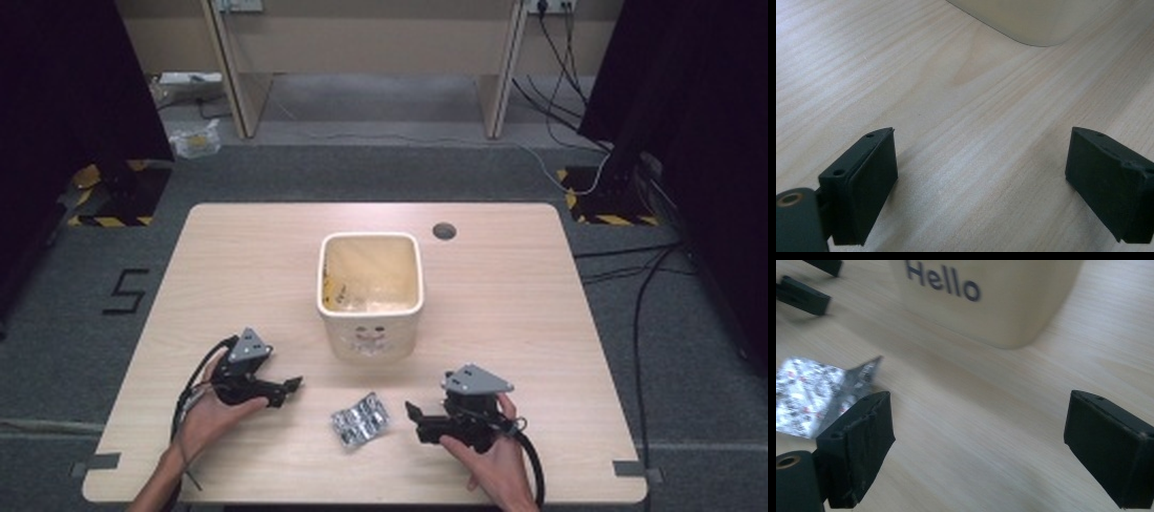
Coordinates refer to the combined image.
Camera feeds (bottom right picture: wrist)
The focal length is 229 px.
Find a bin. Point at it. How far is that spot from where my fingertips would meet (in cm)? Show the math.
Where the fingertips would meet: at (975, 399), depth ≈ 11.2 cm
Bin: at (987, 296), depth ≈ 15.5 cm
Ahead = object depth − fingertip depth = 15.5 − 11.2 = 4.3 cm
Right of the fingertips ≈ 1.2 cm
Down from the fingertips ≈ -6.7 cm
Distance = √(ahead² + right² + down²) = √(4.3² + 1.2² + (-6.7)²) = 8.1 cm
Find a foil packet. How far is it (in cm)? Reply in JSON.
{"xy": [802, 396], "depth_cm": 14.8}
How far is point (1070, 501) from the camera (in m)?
0.121
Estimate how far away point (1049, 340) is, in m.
0.191
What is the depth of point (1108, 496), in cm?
12.1
